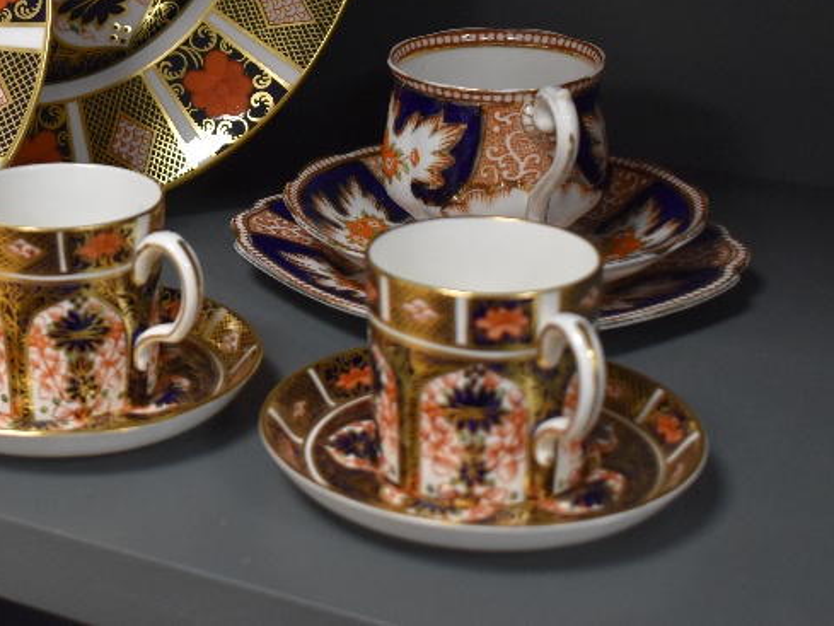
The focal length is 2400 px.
Q1. Report the depth value at the saucer @ [621, 299]. (Unit: cm)
A1. Close to 77.0 cm.

Q2. Could you tell me the width of the cup handle @ [584, 377]? (Unit: cm)
A2. 1.9 cm

Q3. For this image, determine the depth of the cup handle @ [584, 377]. (Unit: cm)
A3. Around 64.6 cm.

Q4. Along its longest axis, how long is the saucer @ [621, 299]? (Unit: cm)
A4. 16.6 cm end to end.

